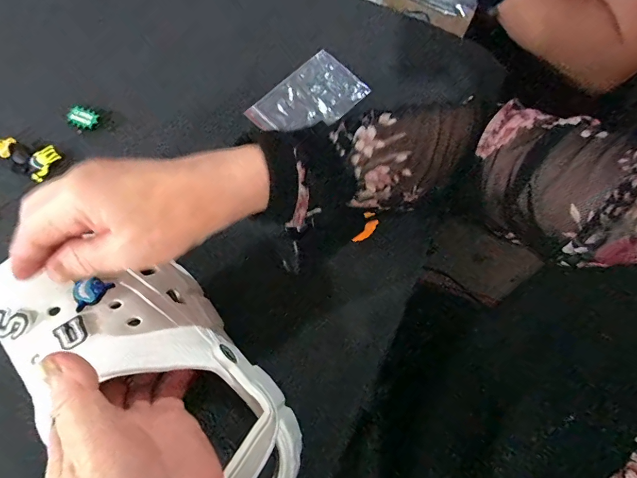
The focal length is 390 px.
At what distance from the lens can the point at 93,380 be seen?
0.196 metres

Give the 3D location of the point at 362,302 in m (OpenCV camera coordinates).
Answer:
(0.038, 0.056, 0.346)

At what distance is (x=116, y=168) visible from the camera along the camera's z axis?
0.211 m

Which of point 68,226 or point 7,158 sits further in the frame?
point 7,158

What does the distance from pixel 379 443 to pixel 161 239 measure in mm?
236

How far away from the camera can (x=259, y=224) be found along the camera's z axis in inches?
13.65

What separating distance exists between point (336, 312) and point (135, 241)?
18.9 cm

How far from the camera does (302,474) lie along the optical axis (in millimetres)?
300

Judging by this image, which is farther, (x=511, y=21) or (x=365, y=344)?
(x=511, y=21)

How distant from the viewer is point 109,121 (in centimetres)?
39.4

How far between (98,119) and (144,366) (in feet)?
0.900

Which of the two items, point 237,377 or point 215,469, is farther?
point 237,377

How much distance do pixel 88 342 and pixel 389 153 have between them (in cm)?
22.3

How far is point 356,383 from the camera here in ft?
1.099

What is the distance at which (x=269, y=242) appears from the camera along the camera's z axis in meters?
0.349

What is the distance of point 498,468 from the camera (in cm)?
29.5

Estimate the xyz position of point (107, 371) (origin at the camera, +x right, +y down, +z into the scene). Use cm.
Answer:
(-11.6, 7.3, 21.8)

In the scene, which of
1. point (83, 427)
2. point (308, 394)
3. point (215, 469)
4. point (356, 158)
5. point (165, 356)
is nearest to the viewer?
point (83, 427)

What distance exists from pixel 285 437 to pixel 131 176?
0.181 meters

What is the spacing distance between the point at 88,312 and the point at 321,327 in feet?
0.591

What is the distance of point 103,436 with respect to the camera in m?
0.180

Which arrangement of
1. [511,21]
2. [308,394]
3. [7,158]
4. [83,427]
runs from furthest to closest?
1. [511,21]
2. [7,158]
3. [308,394]
4. [83,427]

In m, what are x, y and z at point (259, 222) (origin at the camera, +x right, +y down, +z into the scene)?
(-0.052, -0.015, 0.346)
